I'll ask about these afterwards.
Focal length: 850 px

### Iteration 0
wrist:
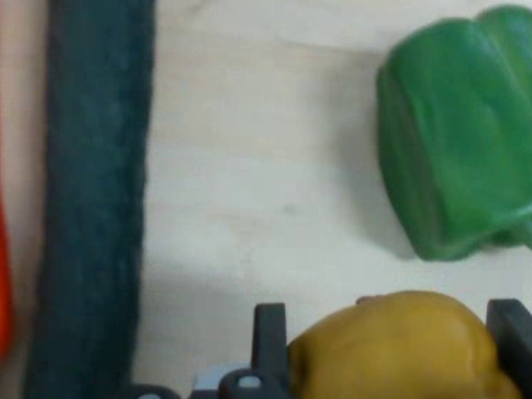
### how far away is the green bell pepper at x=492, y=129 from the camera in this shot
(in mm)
Roughly 280 mm from the viewpoint.

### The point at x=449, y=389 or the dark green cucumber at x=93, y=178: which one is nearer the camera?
The point at x=449, y=389 is in front.

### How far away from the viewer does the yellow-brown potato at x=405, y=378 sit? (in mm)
164 mm or so.

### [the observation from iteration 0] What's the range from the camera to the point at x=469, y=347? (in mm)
Estimated at 168 mm.


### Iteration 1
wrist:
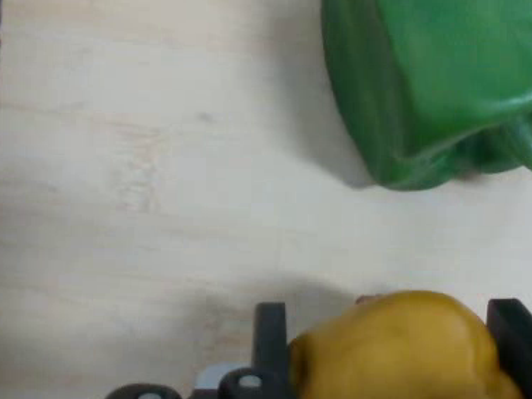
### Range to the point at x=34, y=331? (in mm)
About 221 mm from the camera.

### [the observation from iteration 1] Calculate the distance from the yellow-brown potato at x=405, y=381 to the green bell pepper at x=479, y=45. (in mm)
Roughly 81 mm.

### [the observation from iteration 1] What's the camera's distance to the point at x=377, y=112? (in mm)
Roughly 221 mm from the viewpoint.

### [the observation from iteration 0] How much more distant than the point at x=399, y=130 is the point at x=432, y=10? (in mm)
Just about 50 mm.

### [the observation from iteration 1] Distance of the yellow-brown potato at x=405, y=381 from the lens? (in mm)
The depth is 165 mm.

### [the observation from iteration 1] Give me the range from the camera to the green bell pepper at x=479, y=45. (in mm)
It's about 198 mm away.

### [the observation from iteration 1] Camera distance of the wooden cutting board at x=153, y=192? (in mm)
Looks like 235 mm.

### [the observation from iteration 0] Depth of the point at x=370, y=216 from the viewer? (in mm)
It's 327 mm away.

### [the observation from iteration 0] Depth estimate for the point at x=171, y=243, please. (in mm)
314 mm from the camera.

